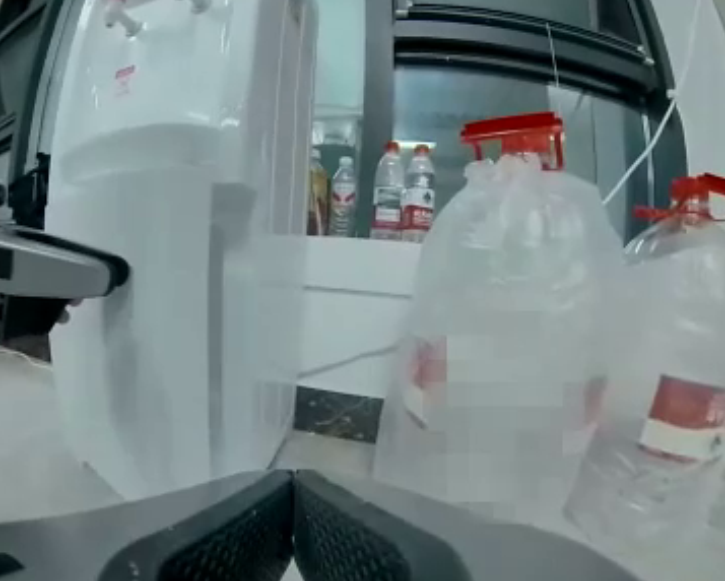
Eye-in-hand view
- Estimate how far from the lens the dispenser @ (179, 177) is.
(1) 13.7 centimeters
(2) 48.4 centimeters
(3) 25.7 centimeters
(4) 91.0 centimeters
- (3) 25.7 centimeters
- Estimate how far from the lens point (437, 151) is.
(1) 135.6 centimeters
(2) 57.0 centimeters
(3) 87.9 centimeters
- (3) 87.9 centimeters
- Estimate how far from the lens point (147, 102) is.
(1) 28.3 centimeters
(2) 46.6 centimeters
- (1) 28.3 centimeters
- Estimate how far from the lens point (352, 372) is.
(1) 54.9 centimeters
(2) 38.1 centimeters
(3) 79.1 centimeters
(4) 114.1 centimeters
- (1) 54.9 centimeters
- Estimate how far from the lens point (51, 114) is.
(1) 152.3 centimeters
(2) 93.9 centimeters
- (2) 93.9 centimeters
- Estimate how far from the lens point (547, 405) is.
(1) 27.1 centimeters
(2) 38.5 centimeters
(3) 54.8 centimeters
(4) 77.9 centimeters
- (1) 27.1 centimeters
